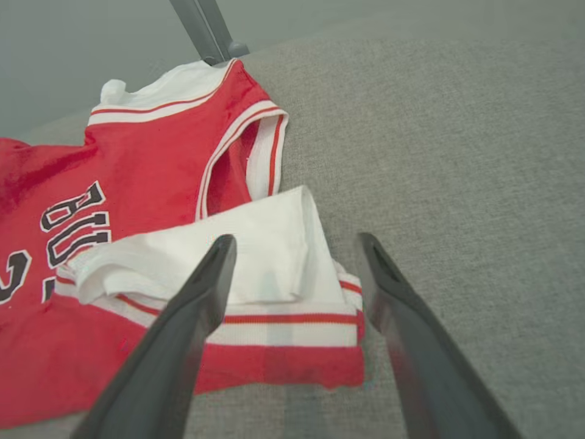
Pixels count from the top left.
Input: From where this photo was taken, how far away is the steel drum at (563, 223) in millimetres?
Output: not found
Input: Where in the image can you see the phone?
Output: not found
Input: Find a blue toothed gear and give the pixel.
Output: can't see any blue toothed gear
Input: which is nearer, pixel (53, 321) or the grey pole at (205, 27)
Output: pixel (53, 321)
